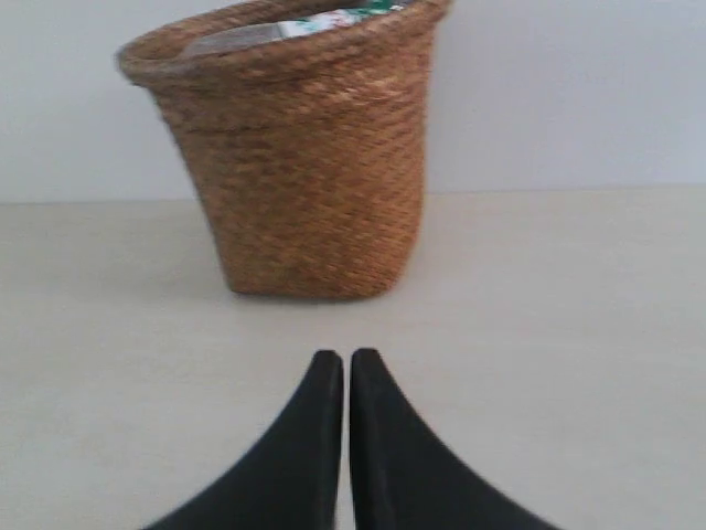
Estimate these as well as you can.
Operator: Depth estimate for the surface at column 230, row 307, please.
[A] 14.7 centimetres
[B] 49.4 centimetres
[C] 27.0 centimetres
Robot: [B]
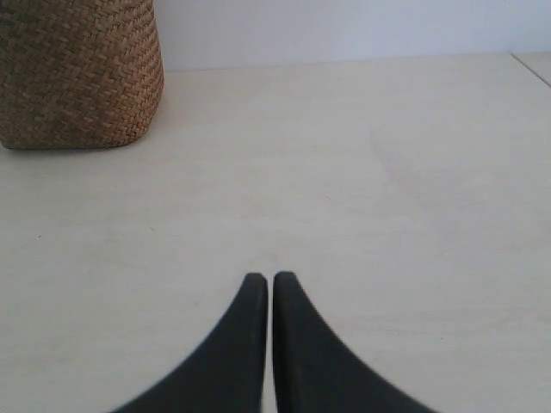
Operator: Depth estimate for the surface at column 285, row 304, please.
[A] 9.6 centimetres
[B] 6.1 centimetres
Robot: [A]
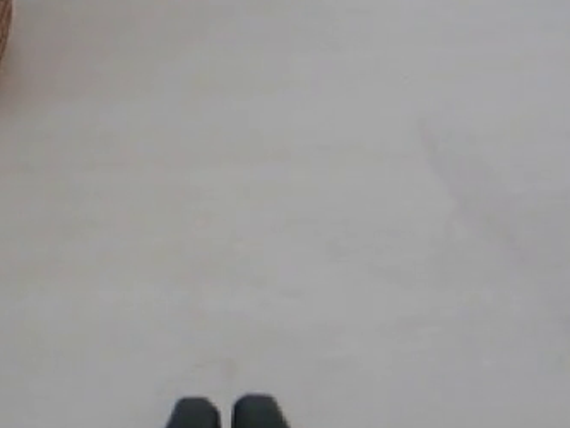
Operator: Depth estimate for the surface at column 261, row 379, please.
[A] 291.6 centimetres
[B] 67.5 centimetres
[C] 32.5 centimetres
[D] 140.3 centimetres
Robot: [C]
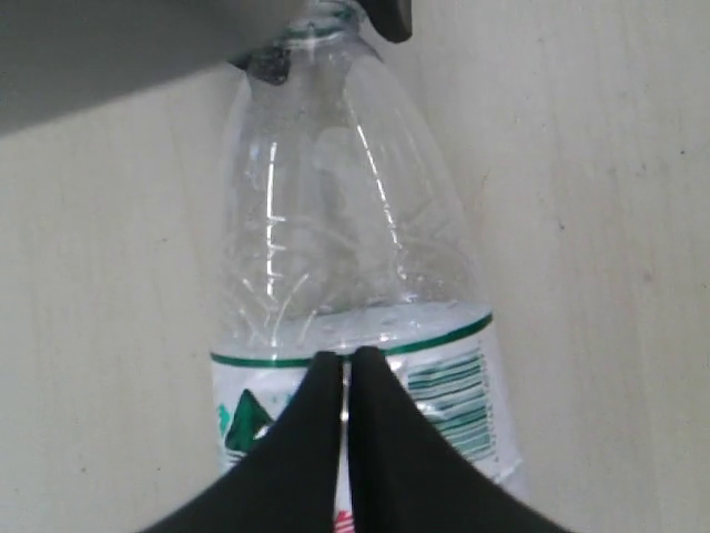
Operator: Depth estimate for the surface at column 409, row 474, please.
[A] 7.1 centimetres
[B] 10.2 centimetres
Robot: [A]
